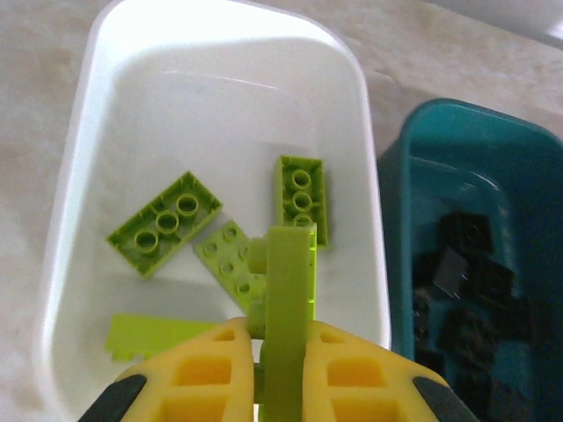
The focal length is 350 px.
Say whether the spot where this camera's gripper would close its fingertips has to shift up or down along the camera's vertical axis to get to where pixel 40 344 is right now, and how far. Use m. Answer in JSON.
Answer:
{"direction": "down", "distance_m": 0.018}

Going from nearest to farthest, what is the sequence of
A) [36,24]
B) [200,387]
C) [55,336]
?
[200,387] < [55,336] < [36,24]

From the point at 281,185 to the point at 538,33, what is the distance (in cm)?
42.4

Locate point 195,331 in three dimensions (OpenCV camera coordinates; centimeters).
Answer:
(-4.2, 6.2, 18.2)

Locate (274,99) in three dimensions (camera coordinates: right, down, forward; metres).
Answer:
(-0.001, -0.089, 0.270)

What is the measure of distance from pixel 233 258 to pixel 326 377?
0.160 meters

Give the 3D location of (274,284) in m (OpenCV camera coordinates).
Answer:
(0.000, 0.016, 0.080)

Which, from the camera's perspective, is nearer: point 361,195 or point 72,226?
point 72,226

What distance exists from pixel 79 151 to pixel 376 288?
0.167 metres

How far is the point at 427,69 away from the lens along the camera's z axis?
13.44 inches

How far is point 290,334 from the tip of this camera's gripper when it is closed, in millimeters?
17

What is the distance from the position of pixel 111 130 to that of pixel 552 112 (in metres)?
0.442

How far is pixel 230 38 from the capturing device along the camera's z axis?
9.23 inches

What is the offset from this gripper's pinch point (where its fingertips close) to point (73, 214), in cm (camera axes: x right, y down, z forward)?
(-9.8, -3.4, 7.1)

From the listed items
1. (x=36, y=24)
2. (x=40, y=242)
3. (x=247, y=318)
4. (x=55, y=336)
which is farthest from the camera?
(x=36, y=24)

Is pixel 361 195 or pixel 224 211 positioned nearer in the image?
pixel 361 195

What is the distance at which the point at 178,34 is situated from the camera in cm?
22.7

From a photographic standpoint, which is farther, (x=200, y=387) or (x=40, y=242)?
(x=40, y=242)

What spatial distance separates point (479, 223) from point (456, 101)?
0.318ft

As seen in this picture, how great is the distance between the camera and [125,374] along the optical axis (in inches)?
2.55

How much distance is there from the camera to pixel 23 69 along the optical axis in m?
0.233

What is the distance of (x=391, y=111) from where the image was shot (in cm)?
31.1

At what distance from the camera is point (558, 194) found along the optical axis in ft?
0.887

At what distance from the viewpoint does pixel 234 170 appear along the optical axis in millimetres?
249

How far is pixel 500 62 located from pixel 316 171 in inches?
11.41

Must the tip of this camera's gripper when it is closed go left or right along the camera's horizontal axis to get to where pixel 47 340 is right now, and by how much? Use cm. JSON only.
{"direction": "left", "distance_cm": 9.3}

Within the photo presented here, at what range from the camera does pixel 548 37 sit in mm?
425
